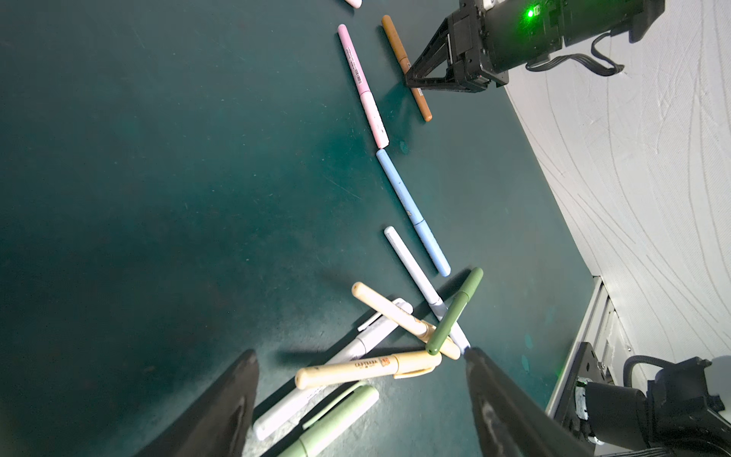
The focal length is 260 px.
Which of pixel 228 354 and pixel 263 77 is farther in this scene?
pixel 263 77

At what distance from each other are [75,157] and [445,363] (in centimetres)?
30.1

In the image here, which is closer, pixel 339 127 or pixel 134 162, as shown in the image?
pixel 134 162

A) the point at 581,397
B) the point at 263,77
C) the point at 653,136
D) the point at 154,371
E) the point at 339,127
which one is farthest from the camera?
the point at 653,136

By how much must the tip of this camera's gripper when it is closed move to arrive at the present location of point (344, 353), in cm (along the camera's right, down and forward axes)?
(-1.0, 3.8, 8.7)

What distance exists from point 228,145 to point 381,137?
0.144 metres

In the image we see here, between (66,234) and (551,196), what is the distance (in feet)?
2.144

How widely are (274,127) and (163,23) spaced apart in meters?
0.097

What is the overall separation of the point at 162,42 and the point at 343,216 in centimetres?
17.4

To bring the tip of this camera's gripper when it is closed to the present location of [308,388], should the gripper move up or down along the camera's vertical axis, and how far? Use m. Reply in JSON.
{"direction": "down", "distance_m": 0.048}

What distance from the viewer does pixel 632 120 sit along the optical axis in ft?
1.481

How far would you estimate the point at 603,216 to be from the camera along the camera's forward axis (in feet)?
1.689

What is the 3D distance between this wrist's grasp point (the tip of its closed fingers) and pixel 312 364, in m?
0.098

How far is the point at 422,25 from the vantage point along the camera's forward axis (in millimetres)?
405

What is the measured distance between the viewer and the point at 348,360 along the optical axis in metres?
0.179

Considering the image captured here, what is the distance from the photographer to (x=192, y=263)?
0.154m

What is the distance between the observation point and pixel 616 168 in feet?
1.582

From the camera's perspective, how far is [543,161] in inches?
22.18

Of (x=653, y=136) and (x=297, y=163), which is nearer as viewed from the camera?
(x=297, y=163)

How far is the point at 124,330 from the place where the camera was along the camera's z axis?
0.130 m

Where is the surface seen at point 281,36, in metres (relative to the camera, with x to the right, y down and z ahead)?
(-0.074, -0.160, 0.240)

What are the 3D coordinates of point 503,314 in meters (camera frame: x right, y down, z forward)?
(0.176, 0.110, 0.316)

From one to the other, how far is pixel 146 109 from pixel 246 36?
0.347 feet

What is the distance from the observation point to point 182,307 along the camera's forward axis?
0.146m

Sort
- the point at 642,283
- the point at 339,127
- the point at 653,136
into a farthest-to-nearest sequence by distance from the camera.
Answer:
the point at 642,283
the point at 653,136
the point at 339,127

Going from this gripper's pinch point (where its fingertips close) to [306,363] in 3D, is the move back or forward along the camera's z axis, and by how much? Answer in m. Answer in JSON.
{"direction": "forward", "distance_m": 0.080}

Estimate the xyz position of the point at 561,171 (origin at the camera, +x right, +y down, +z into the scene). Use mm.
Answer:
(429, -96, 545)
